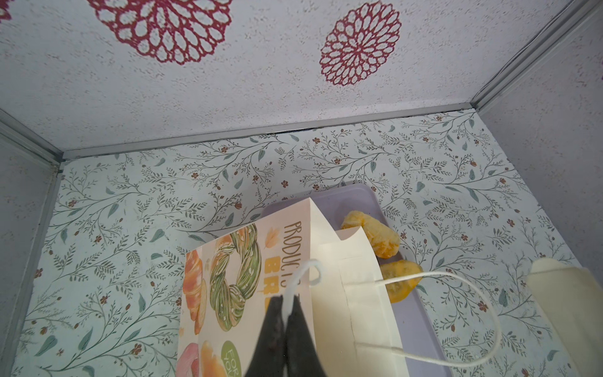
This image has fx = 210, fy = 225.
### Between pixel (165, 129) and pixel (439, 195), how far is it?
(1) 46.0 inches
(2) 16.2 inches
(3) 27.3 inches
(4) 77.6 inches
(3)

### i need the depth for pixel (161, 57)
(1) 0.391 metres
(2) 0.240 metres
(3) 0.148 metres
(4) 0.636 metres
(1)

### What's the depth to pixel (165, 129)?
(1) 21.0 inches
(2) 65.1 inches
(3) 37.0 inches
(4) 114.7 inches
(1)

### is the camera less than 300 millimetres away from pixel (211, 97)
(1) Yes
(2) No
(2)

